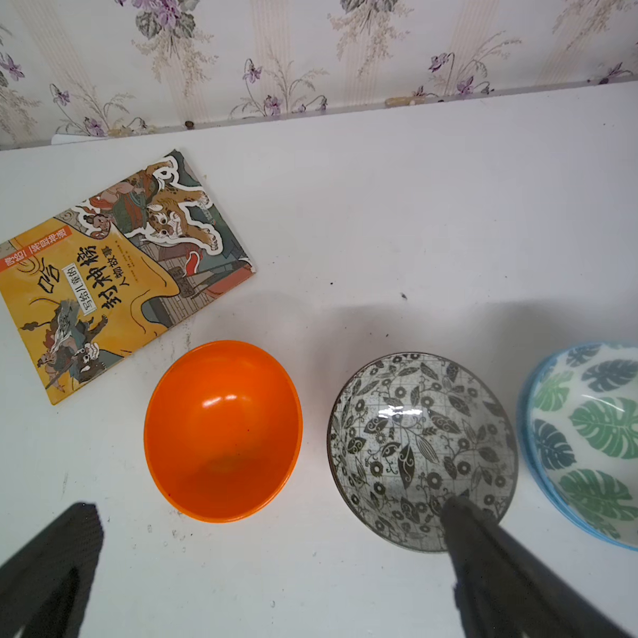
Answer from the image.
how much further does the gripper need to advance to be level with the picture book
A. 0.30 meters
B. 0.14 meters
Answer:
A. 0.30 meters
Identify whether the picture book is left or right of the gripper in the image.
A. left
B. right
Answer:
A. left
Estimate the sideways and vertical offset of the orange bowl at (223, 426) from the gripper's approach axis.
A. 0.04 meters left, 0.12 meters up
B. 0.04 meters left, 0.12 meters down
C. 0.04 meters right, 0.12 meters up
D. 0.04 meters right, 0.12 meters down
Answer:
B. 0.04 meters left, 0.12 meters down
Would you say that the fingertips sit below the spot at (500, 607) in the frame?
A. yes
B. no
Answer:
B. no
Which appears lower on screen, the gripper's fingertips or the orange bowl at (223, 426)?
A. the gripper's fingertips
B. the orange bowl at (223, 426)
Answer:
A. the gripper's fingertips
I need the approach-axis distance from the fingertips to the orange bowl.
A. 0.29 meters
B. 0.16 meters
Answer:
B. 0.16 meters
